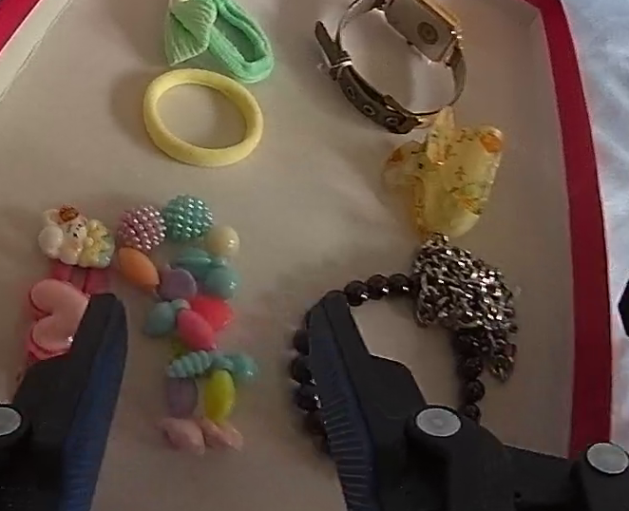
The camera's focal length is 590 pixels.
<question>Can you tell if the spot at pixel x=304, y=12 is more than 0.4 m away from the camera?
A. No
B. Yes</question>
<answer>A. No</answer>
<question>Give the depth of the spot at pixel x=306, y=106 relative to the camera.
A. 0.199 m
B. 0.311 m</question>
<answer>A. 0.199 m</answer>
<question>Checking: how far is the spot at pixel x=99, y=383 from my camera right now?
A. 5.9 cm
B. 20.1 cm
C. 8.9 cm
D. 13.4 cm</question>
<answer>C. 8.9 cm</answer>
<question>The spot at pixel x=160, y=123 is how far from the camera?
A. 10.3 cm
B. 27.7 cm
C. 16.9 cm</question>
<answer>C. 16.9 cm</answer>
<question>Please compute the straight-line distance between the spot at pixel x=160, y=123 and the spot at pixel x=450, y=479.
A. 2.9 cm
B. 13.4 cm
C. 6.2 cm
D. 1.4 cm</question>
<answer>B. 13.4 cm</answer>
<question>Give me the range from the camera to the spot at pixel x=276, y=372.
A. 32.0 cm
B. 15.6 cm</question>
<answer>B. 15.6 cm</answer>
